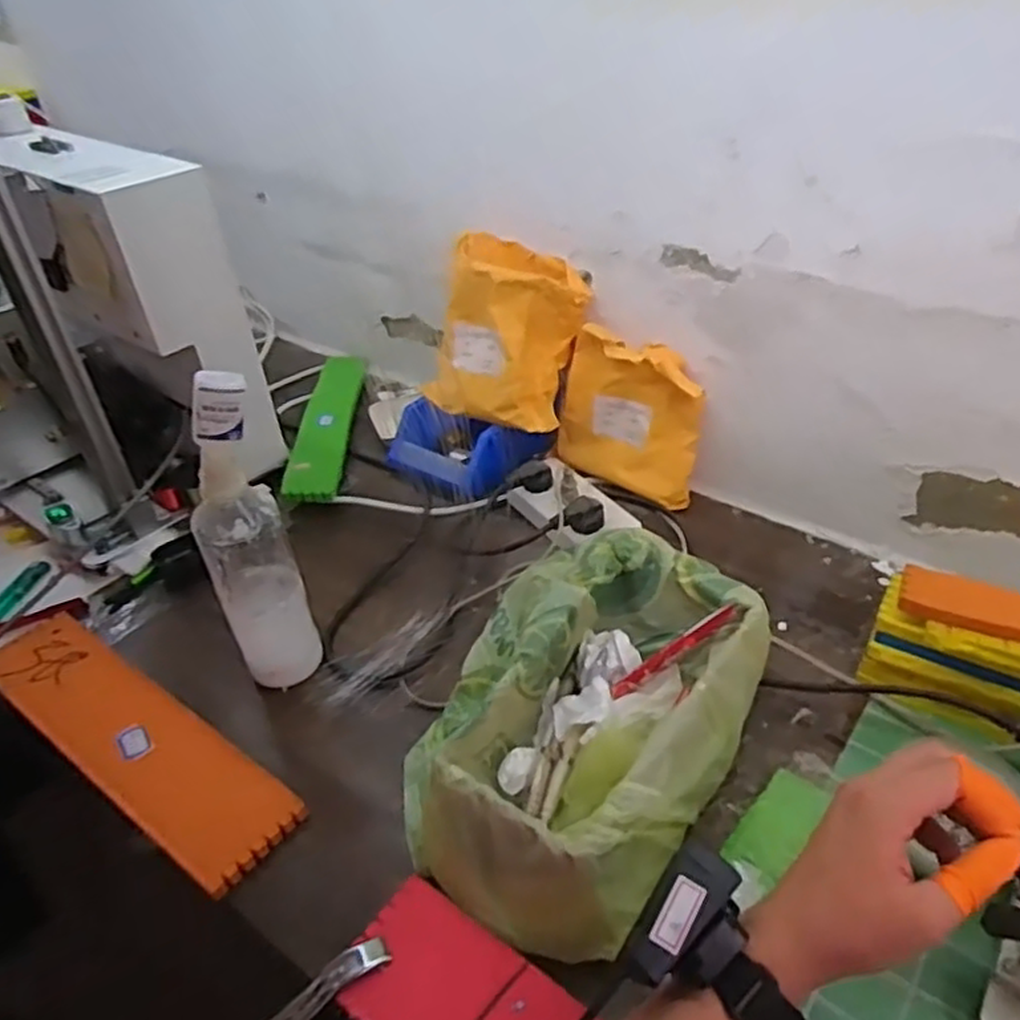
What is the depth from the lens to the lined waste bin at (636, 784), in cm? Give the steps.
Opposite edges: (697, 557), (475, 920)
Actual span across the view ≈ 31.8 cm
Apparent span = √((697 - 475)² + (920 - 557)²) = 426 px
Focal length ≈ 770 px
Distance = focal length · actual span / apparent span = 770 · 31.8 / 426 = 57.5 cm
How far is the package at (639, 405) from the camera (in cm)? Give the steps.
Opposite edges: (660, 344), (623, 489)
Actual span across the view ≈ 16.7 cm
Apparent span = √((660 - 623)² + (489 - 344)²) = 150 px
Distance = focal length · actual span / apparent span = 770 · 16.7 / 150 = 85.7 cm
